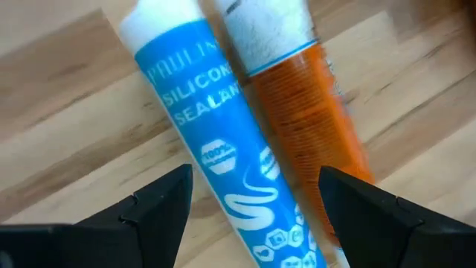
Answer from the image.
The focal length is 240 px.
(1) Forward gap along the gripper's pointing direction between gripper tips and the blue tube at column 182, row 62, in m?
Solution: 0.016 m
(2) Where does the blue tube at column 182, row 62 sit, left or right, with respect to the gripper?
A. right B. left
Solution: B
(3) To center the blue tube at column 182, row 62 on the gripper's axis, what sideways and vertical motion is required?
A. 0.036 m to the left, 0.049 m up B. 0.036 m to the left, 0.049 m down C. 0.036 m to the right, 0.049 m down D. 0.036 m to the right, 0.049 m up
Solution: A
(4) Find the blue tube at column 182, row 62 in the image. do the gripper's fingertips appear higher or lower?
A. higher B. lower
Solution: B
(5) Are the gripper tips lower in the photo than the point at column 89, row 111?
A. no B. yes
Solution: B
